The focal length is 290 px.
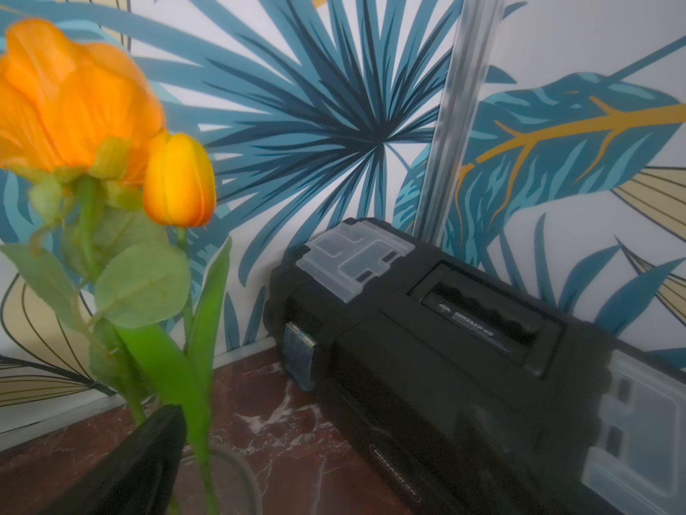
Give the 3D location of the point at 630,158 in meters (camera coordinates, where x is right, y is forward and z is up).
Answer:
(0.265, 0.293, 0.086)

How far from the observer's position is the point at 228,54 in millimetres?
271

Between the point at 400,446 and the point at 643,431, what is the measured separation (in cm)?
16.8

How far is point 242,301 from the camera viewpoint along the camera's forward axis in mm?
433

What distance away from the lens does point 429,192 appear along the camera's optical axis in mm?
483

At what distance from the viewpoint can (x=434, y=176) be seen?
18.36 inches

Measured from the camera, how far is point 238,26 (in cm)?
26.4

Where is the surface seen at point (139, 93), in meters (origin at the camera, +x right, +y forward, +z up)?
(-0.095, 0.125, 0.071)

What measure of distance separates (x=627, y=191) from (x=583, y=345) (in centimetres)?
14.7

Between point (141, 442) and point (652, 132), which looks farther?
point (652, 132)

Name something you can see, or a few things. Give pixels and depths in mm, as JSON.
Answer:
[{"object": "orange tulip bud", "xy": [179, 177], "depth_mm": 134}]

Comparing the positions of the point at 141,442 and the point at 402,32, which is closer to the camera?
the point at 141,442

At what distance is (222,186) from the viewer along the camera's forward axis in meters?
0.333

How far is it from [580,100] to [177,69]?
0.399 m

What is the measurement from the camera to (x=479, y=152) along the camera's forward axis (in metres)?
0.428

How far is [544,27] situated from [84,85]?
16.38 inches

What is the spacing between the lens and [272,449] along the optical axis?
35.2 cm

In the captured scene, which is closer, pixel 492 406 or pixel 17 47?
pixel 17 47
